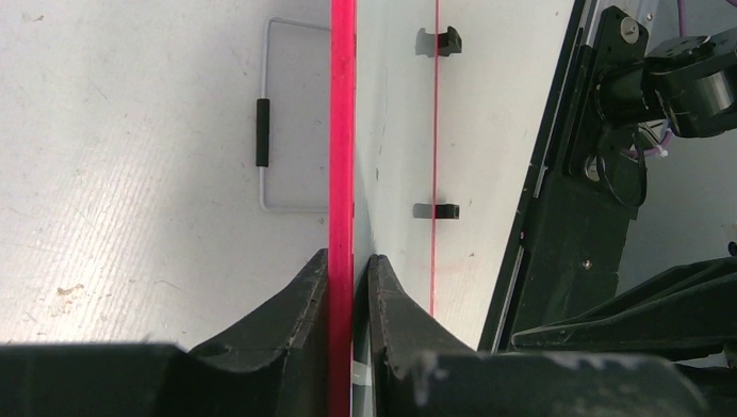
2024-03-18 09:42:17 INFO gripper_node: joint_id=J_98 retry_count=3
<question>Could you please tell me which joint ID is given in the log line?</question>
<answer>J_98</answer>
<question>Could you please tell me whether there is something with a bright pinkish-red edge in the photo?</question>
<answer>Yes, there is a bright pinkish-red edge running down the photo.</answer>
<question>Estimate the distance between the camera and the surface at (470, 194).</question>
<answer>About 17.5 inches</answer>
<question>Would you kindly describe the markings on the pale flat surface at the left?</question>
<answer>Small scuffs, scratches and brownish stains</answer>
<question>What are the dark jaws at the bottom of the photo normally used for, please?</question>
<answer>Gripping and holding objects</answer>
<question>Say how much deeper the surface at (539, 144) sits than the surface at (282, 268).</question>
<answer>About 4.1 inches</answer>
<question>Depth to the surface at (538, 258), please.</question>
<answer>About 19.0 inches</answer>
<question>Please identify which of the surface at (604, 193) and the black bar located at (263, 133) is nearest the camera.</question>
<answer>The black bar located at (263, 133)</answer>
